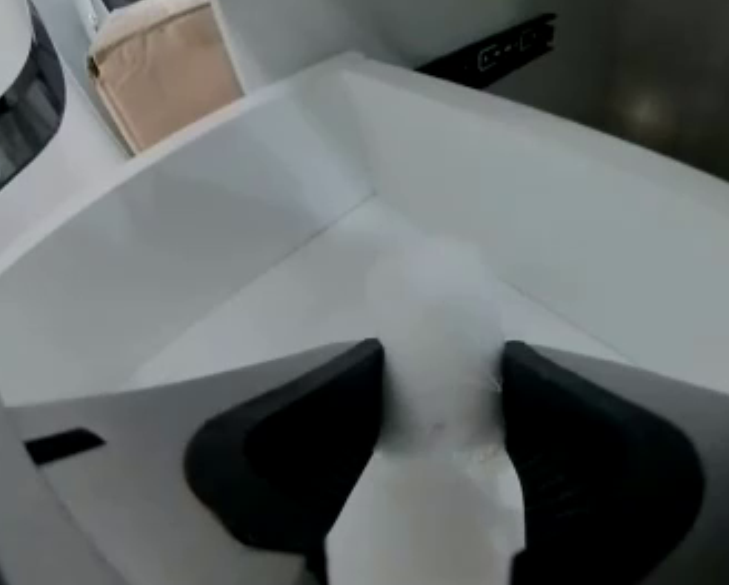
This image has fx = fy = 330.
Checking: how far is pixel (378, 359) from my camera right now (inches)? Roughly 4.2 inches from the viewpoint.
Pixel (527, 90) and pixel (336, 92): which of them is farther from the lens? Pixel (527, 90).
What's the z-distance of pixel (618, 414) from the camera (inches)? I'd say 2.2 inches.
